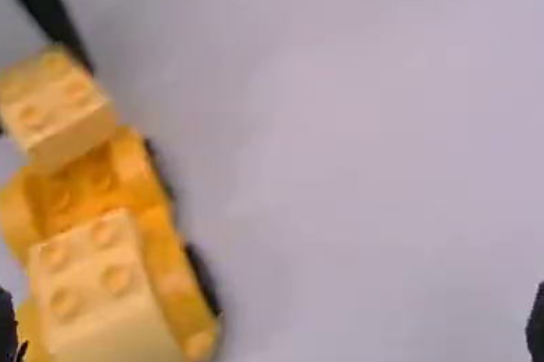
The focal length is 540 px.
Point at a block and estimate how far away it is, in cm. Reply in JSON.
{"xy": [51, 105], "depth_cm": 18.1}
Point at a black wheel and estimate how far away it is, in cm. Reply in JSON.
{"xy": [204, 277], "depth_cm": 18.3}
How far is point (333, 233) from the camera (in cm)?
20.4
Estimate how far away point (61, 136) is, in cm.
17.6
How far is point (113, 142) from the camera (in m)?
0.197
